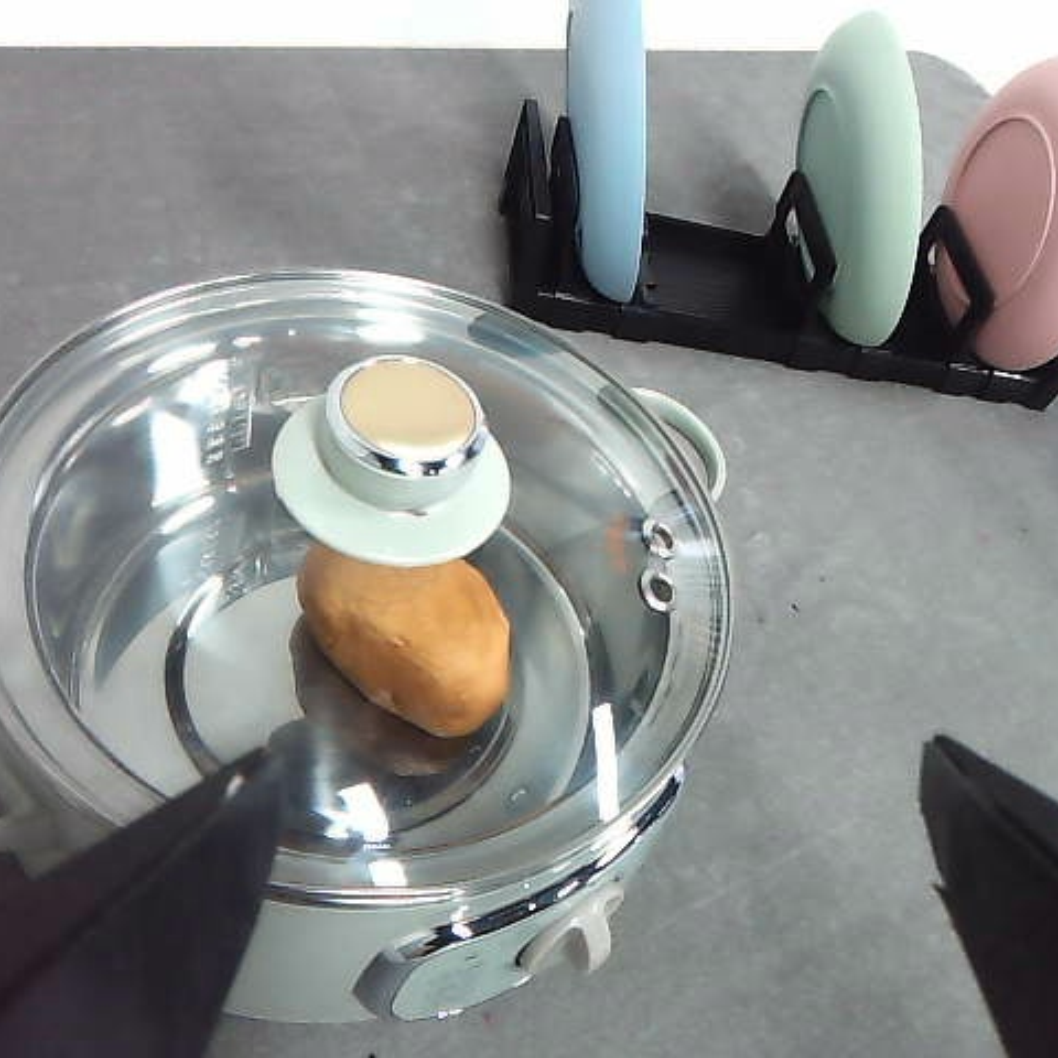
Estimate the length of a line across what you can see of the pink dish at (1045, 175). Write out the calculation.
True size: about 18.5 cm
Opposite edges: (1041, 62), (1041, 362)
Size in the image = 362 - 62 = 300 px
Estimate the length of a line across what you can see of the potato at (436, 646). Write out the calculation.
True size: about 7.3 cm
Opposite edges: (312, 632), (507, 654)
Size in the image = sqrt((507 - 312)^2 + (654 - 632)^2) = 196 px
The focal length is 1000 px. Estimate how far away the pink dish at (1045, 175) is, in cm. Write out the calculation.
Distance = focal length * true size / size in the image = 1000 * 18.5 / 300 = 61.7 cm
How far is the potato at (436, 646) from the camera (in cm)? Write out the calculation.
Distance = focal length * true size / size in the image = 1000 * 7.3 / 196 = 37.2 cm
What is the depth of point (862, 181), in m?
0.579
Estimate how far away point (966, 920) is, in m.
0.114
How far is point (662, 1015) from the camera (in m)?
0.401
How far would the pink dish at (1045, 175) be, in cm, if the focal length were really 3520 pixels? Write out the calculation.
Distance = focal length * true size / size in the image = 3520 * 18.5 / 300 = 217.1 cm
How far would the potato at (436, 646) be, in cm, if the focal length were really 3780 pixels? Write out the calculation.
Distance = focal length * true size / size in the image = 3780 * 7.3 / 196 = 140.8 cm
